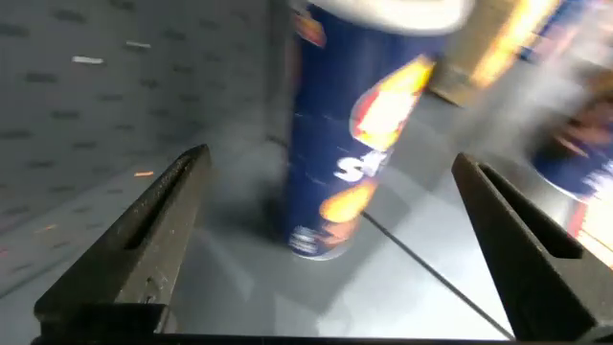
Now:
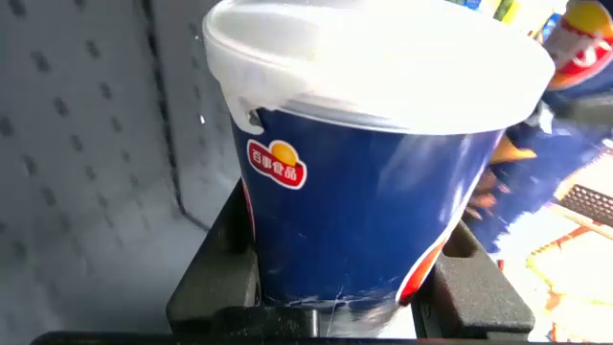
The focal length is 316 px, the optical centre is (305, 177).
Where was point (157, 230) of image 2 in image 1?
[254, 146]
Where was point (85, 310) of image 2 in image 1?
[201, 193]
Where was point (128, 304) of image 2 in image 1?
[231, 196]
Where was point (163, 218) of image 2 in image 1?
[259, 138]
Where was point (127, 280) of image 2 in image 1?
[231, 179]
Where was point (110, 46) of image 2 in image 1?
out of view
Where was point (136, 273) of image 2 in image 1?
[237, 175]
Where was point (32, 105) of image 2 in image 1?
[192, 21]
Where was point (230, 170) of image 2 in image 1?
hidden
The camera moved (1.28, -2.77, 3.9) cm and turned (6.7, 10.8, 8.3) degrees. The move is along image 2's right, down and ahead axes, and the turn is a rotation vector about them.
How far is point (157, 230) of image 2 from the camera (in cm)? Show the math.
In image 1: (254, 146)
Lens distortion: small
Without the rotation = (254, 146) rotated by (-6.7, -10.8, -8.3) degrees = (189, 195)
Parallax in y = 195 - 230 = -35 px
Pixels from centre = 195 - 177 = 18 px
Depth = (focal length * move down - pixels from centre * move ahead) / parallax = (316 * (-2.77) - 18 * 3.9) / (-35) = (-875.32 - 70.2) / (-35) = -945.52 / (-35) = 27.0 cm
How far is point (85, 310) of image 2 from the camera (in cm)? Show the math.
In image 1: (201, 193)
Lens distortion: small
Without the rotation = (201, 193) rotated by (-6.7, -10.8, -8.3) degrees = (134, 255)
Parallax in y = 255 - 310 = -55 px
Pixels from centre = 255 - 177 = 78 px
Depth = (focal length * move down - pixels from centre * move ahead) / parallax = (316 * (-2.77) - 78 * 3.9) / (-55) = (-875.32 - 304.2) / (-55) = -1179.52 / (-55) = 21.4 cm
